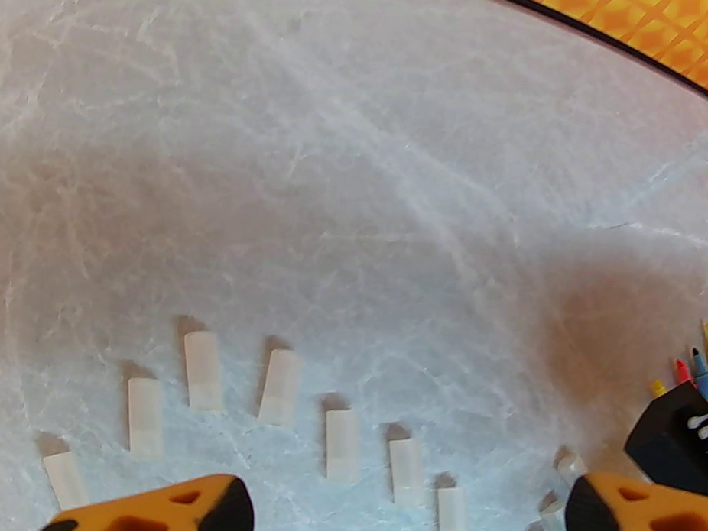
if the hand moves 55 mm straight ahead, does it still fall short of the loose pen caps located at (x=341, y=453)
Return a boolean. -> true
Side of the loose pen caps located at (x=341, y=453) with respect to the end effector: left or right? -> left
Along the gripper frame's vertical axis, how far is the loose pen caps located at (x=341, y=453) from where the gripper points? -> down by 116 mm
